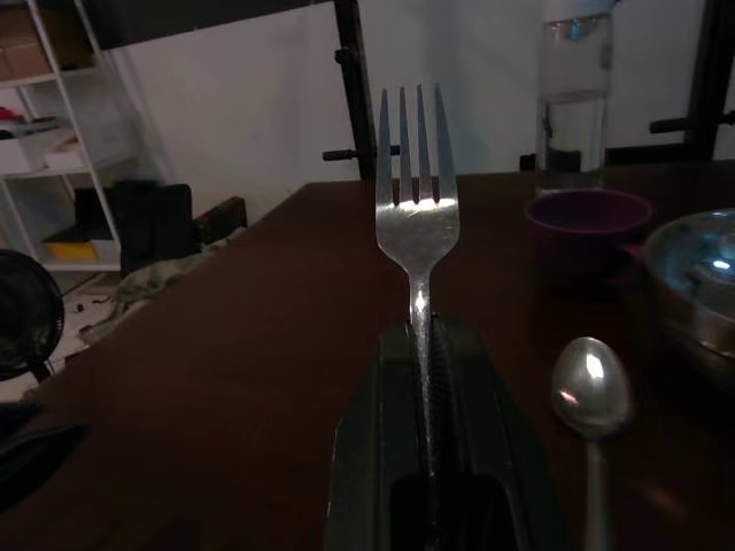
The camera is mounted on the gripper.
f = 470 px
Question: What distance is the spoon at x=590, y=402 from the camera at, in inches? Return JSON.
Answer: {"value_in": 10.3}

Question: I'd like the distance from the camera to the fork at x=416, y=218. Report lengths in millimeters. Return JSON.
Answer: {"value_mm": 122}

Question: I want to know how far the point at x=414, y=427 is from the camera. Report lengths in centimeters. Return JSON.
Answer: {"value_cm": 7.2}

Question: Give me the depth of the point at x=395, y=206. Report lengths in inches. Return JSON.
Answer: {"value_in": 4.9}

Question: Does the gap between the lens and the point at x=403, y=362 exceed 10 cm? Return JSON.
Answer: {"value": false}

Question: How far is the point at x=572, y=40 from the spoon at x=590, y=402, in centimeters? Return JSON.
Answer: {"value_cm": 35.8}

